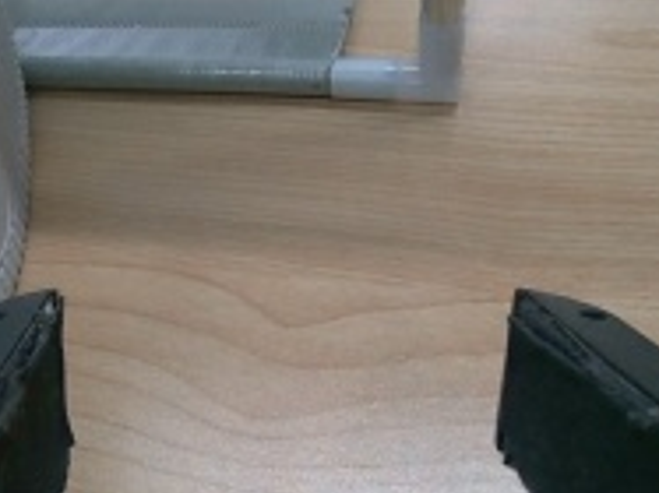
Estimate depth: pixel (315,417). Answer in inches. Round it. Approx. 7 inches
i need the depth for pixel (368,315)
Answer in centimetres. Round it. Approx. 19 centimetres
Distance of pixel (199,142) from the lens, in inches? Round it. Approx. 9 inches
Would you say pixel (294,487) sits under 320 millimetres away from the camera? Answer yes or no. Yes
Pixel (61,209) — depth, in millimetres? Approx. 211 millimetres
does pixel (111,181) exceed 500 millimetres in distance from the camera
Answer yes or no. No
